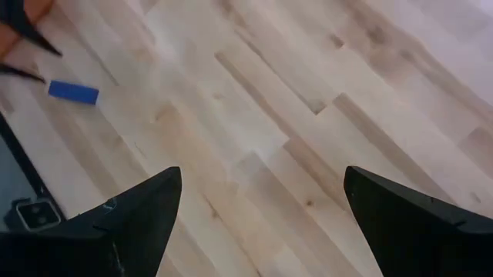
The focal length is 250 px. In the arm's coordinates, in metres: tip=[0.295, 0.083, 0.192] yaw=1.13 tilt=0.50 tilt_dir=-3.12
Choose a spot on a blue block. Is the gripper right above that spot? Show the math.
Blue block: pixel (74, 92)
Spot straight below the gripper: (293, 166)
Error right in the picture ≈ -0.320 m
Error up in the picture ≈ 0.106 m
Picture right, in the arm's axes = (cos(yaw), sin(yaw)) = (cos(1.13), sin(1.13)) = (0.427, 0.904)
Picture up, in the arm's axes = (-sin(yaw), cos(yaw)) = (-0.904, 0.427)
Move = error right · picture right + error up · picture up = -0.320 · (0.427, 0.904) + 0.106 · (-0.904, 0.427) = (-0.232, -0.244) m
Goal = tip + move = (0.295, 0.083) + (-0.232, -0.244) = (0.063, -0.161) m
Length of the move = √((-0.232)² + (-0.244)²) = 0.337 m
Lined up (within 0.02 m)? 0.337 ≥ 0.02, so no
